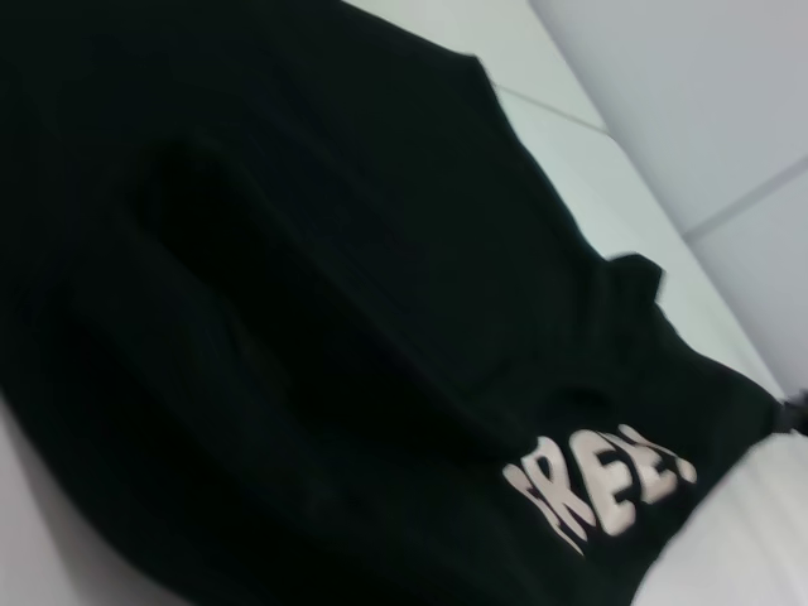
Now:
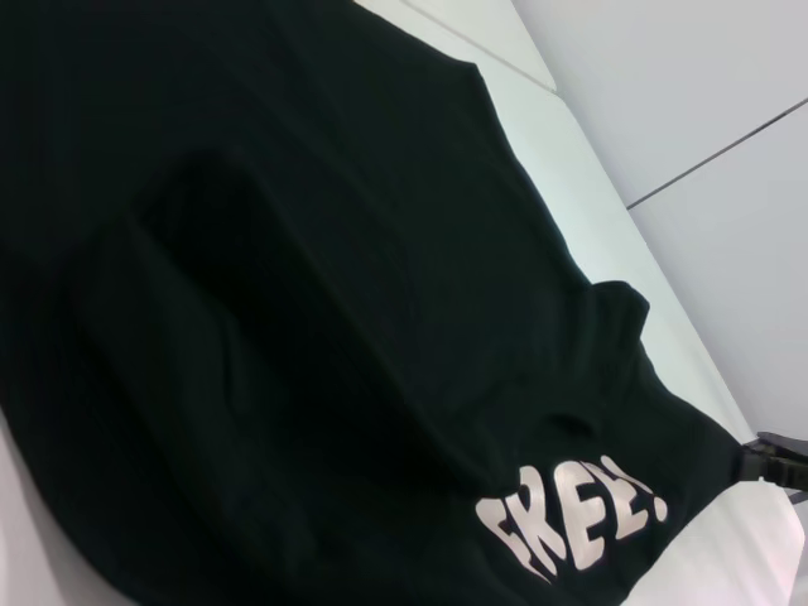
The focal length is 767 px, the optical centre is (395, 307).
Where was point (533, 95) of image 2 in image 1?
[580, 137]
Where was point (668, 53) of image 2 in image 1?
[716, 83]
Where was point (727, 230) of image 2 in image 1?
[793, 258]
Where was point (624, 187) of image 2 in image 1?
[679, 217]
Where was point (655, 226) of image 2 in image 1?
[717, 257]
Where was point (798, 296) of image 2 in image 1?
out of view
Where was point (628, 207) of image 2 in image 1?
[686, 240]
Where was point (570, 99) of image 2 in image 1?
[617, 134]
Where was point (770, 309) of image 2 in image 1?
out of view
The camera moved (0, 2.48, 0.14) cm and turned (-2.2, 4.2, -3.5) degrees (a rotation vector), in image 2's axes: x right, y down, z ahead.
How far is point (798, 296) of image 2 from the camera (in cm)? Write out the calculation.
Same point in image 1: out of view, so can't triangulate
Estimated depth ~ 86.8 cm
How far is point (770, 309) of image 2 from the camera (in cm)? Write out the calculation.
Same point in image 1: out of view, so can't triangulate
Estimated depth ~ 88.3 cm
